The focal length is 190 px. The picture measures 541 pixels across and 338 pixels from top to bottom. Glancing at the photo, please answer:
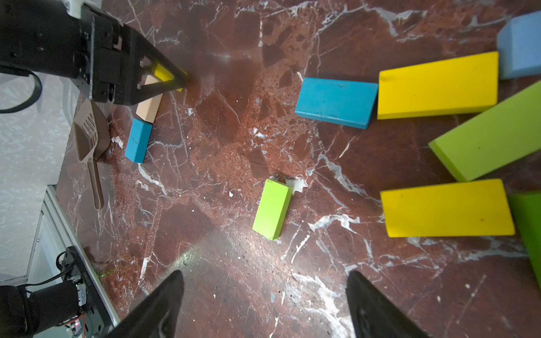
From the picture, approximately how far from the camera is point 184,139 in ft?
0.85

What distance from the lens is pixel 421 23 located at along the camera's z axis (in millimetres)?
142

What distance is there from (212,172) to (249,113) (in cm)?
8.1

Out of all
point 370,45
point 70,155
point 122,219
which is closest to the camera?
point 370,45

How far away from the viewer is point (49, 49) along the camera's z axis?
0.15 m

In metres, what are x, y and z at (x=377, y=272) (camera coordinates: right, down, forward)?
(0.089, 0.075, 0.149)

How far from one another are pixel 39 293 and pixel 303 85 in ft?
1.70

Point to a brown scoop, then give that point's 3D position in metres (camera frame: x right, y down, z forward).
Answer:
(89, 137), at (-0.347, -0.060, 0.376)

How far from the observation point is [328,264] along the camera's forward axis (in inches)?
6.51

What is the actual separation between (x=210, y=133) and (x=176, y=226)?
0.13 metres

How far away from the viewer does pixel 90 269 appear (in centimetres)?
36.9

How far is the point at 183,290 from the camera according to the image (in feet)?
0.32

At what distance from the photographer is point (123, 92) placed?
0.609ft

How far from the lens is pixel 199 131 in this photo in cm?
24.7

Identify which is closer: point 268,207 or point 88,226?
point 268,207

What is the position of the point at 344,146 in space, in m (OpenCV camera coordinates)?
(0.069, -0.018, 0.164)

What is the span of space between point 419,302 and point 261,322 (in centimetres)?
14.0

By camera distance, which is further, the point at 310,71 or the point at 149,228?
the point at 149,228
